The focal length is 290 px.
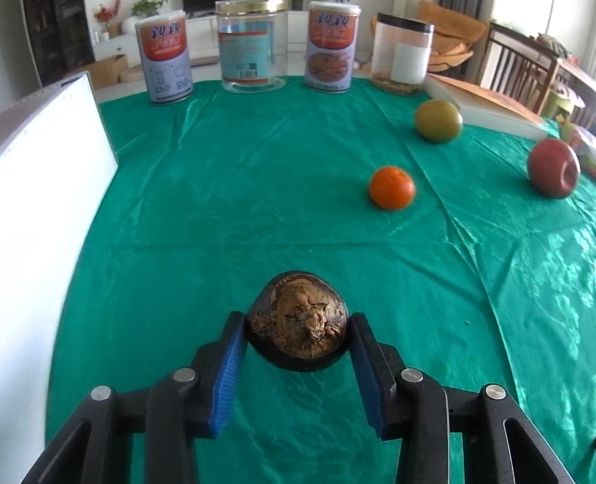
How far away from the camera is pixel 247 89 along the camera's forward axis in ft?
1.073

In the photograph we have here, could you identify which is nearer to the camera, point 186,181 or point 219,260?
point 219,260

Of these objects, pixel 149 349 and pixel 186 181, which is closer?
pixel 149 349

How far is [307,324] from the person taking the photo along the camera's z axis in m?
0.101

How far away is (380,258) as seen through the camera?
176 mm

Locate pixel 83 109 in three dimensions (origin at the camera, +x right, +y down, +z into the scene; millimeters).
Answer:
(-165, -103, 160)

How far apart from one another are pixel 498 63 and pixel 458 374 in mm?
2427

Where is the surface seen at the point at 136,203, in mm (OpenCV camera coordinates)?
(-126, -31, 200)

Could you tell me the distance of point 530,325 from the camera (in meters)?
0.144

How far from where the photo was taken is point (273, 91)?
33.6cm

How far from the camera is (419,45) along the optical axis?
0.985 ft

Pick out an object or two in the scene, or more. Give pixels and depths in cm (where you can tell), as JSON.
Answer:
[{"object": "yellow-green fruit", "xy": [438, 120], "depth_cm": 25.1}, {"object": "dark brown fruit", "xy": [297, 325], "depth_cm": 10.3}, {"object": "green tabletop", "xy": [253, 198], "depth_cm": 20.5}, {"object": "small orange tangerine", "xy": [392, 187], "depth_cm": 18.9}, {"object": "red apple", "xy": [554, 166]}]

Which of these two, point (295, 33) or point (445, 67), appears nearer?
point (445, 67)

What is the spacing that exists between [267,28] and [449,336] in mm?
352

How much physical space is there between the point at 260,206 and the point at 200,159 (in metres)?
0.084

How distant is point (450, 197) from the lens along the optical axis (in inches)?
8.55

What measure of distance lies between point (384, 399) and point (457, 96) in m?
0.408

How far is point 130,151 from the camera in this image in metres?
0.246
